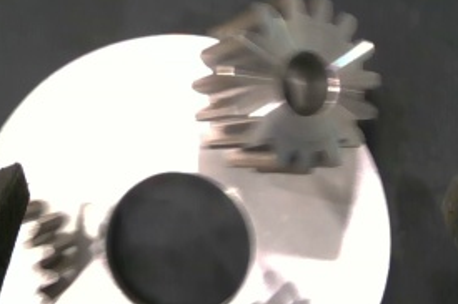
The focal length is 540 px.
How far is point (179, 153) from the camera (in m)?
0.177
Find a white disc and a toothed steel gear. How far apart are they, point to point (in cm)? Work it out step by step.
White disc: pixel (104, 130), depth ≈ 17.7 cm
Toothed steel gear: pixel (285, 87), depth ≈ 12.7 cm
Gap in the image plane ≈ 5.1 cm
Depth gap = 17.7 − 12.7 = 5.0 cm
Straight-line distance = √(gap in the image plane² + depth gap²) = √(5.1² + 5.0²) = 7.1 cm
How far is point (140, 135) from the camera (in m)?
0.177
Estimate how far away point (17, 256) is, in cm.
15.5
